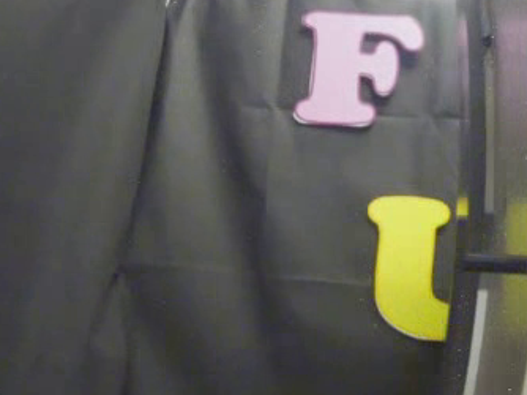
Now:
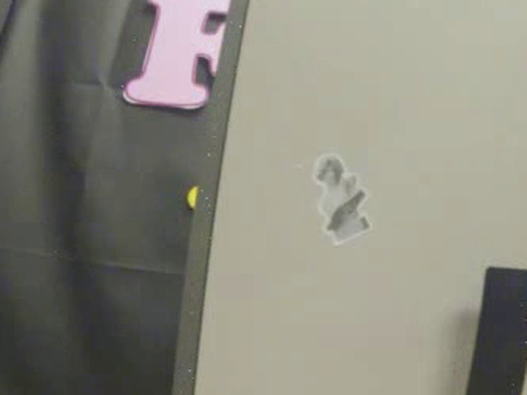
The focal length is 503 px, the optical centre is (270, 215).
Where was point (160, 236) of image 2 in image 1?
[342, 250]
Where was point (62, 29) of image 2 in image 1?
[220, 53]
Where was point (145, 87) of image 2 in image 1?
[314, 108]
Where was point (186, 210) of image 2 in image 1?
[368, 224]
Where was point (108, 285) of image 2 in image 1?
[296, 298]
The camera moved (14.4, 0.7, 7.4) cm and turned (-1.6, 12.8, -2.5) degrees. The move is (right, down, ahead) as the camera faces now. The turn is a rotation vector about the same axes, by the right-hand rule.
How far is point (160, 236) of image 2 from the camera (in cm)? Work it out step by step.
Match in image 1: (342, 250)
Lens distortion: too large to triangulate
Estimated depth ~ 102.9 cm
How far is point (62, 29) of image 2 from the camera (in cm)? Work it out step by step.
Match in image 1: (220, 53)
Lens distortion: too large to triangulate
Estimated depth ~ 109.7 cm
